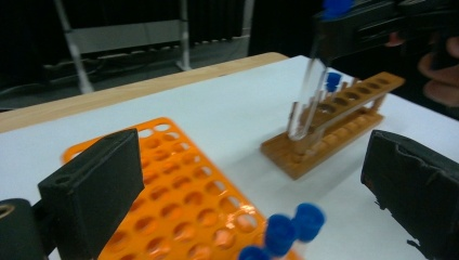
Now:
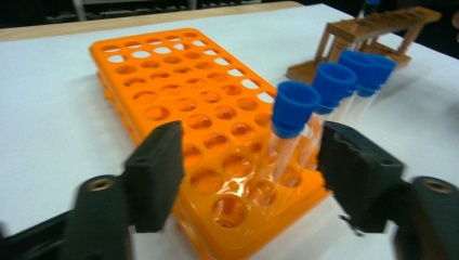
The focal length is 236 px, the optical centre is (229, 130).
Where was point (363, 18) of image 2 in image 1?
[325, 100]
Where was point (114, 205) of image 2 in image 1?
on the gripper
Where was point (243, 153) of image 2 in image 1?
out of view
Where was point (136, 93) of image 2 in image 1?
hidden
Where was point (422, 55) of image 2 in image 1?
[397, 109]
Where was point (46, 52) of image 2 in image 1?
[27, 145]
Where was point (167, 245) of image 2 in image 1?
out of view
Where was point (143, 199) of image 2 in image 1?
on the gripper
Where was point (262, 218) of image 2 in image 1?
out of view
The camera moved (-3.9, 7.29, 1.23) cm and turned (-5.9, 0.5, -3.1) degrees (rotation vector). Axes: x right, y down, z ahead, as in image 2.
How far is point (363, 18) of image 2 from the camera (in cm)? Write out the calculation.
Same point in image 1: (325, 100)
Lens distortion: small
With the camera's turn undone = (325, 100) rotated by (5.9, -0.5, 3.1) degrees = (326, 80)
Shift in y = 80 - 18 = 62 px
Pixels from centre = 80 - 130 = -50 px
Depth = (focal length * move down - pixels from centre * move ahead) / shift = (236 * 7.29 - (-50) * 1.23) / 62 = (1720.44 - (-61.5)) / 62 = 1781.94 / 62 = 28.7 cm
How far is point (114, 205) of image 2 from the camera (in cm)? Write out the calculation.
Same point in image 1: it moves with the camera, so can't triangulate
Depth by eye ≈ 5.9 cm
